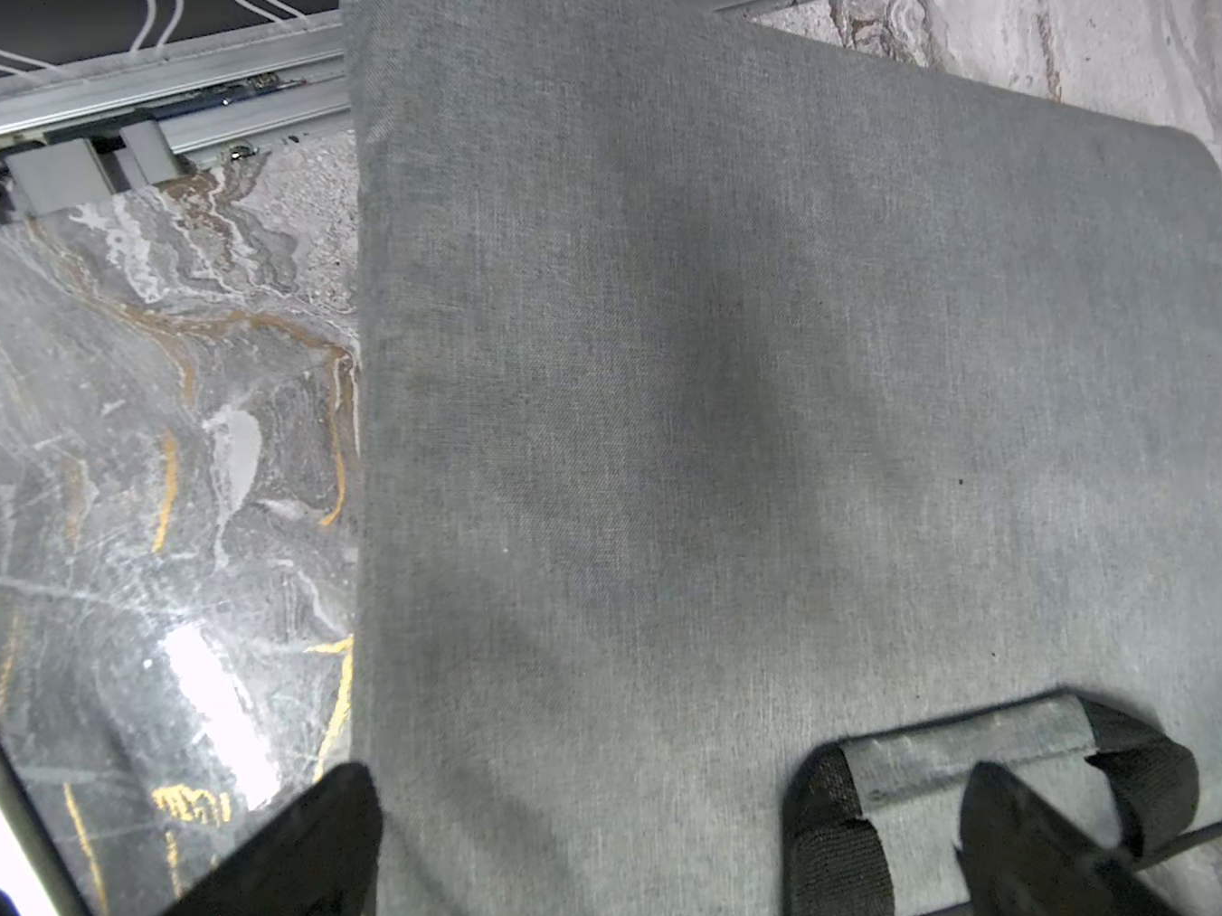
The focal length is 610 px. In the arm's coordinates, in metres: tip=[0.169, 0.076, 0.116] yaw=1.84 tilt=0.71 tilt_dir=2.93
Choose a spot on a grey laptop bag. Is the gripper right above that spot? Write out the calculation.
Grey laptop bag: at (753, 419)
Where the gripper would land: (572, 712)
Error right in the image ~ 0.056 m
Error up in the image ~ 0.081 m
Image right, in the arm's axes = (cos(yaw), sin(yaw)) = (cos(1.84), sin(1.84)) = (-0.266, 0.964)
Image up, in the arm's axes = (-sin(yaw), cos(yaw)) = (-0.964, -0.266)
Move = error right * image right + error up * image up = 0.056 * (-0.266, 0.964) + 0.081 * (-0.964, -0.266) = (-0.093, 0.032) m
Target = tip + move = (0.169, 0.076) + (-0.093, 0.032) = (0.076, 0.108) m
Length of the move = sqrt((-0.093)**2 + 0.032**2) = 0.098 m
Lined up (within 0.02 m)? 0.098 >= 0.02, so no
